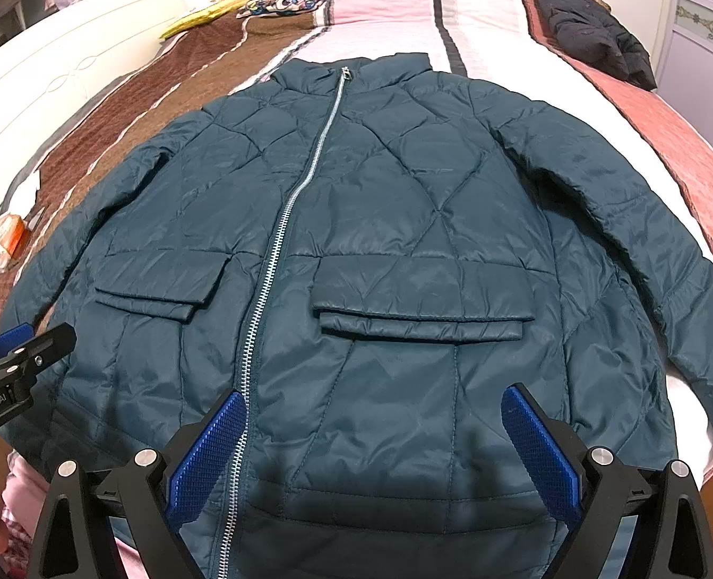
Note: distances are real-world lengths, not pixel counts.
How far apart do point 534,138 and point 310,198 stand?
0.689 feet

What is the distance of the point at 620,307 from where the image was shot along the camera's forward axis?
0.558ft

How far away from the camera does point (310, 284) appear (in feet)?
0.701

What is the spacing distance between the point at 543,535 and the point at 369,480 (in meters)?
0.101

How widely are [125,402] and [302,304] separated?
0.502ft

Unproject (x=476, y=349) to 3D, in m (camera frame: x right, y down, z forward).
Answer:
(0.071, 0.035, 0.181)

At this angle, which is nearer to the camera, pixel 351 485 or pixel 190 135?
pixel 351 485

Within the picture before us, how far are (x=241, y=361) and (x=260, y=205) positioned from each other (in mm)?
136

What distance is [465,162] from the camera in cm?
27.0

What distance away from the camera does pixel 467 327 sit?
0.184 meters

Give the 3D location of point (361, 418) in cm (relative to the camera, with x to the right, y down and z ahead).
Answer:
(0.2, 7.1, 16.9)

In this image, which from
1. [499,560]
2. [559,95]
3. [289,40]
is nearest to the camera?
[499,560]

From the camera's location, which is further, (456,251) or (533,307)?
(456,251)

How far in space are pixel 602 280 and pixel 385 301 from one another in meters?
0.161

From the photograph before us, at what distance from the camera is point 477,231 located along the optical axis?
8.73 inches

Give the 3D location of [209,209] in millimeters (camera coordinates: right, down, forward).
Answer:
(-134, -74, 270)

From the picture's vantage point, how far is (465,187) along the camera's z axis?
0.250 metres

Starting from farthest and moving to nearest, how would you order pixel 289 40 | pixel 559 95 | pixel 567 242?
pixel 289 40 → pixel 559 95 → pixel 567 242

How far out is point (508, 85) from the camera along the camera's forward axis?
0.380 meters

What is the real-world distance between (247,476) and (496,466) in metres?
0.139

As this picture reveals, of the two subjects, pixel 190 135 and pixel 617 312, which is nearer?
pixel 617 312

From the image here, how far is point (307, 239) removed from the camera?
23.5 centimetres

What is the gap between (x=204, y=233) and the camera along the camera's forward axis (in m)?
0.250
